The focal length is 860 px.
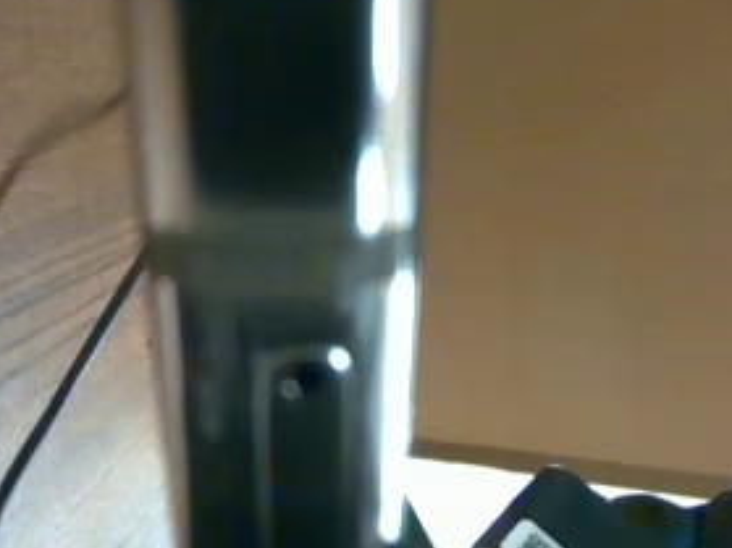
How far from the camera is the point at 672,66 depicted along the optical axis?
919 millimetres

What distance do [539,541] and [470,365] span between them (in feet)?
2.846

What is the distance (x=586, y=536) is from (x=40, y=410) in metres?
0.210

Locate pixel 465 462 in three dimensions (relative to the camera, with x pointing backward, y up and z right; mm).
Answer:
(-1046, -224, 117)

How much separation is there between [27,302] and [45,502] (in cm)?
7.5

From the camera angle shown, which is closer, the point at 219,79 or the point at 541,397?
the point at 219,79

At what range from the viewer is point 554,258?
0.978 meters

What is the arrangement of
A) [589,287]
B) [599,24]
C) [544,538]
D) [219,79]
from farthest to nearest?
1. [589,287]
2. [599,24]
3. [544,538]
4. [219,79]

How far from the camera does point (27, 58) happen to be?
11.01 inches

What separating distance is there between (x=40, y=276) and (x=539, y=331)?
2.527 feet

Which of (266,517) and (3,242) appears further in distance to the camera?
(3,242)

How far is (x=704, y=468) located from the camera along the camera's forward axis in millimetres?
1008

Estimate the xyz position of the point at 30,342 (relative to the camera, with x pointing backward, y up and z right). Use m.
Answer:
(-0.293, -0.023, -0.117)

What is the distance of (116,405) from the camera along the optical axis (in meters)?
0.366

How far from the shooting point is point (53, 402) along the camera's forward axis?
1.025 feet

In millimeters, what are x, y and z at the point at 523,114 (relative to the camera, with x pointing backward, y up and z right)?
(-950, 180, 175)

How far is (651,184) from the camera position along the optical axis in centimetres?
94.7

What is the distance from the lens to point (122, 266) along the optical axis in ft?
1.183

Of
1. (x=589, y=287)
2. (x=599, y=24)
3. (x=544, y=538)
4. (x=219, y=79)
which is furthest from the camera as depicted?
(x=589, y=287)

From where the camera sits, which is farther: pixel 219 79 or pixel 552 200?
pixel 552 200

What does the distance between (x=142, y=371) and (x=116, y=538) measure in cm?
7.2

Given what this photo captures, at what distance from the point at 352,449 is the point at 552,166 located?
92.8 cm

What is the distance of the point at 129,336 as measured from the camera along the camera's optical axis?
37.4 centimetres
